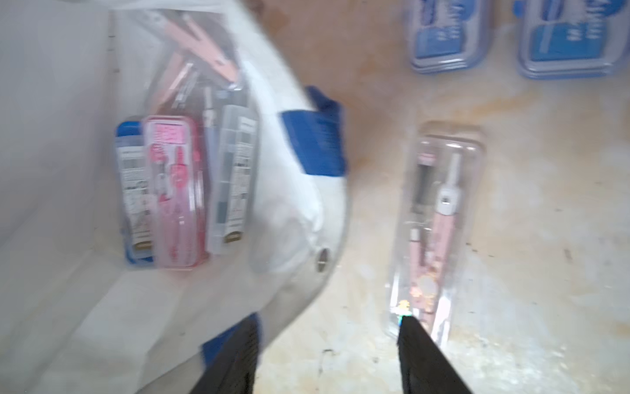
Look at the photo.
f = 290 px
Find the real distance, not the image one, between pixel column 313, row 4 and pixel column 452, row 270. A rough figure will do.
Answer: 9 inches.
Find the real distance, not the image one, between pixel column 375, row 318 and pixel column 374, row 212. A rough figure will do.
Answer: 3 inches.
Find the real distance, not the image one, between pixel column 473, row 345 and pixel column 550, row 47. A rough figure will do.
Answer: 7 inches.
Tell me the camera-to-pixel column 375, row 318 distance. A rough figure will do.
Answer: 10 inches.
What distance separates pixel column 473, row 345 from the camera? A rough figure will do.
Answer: 8 inches.
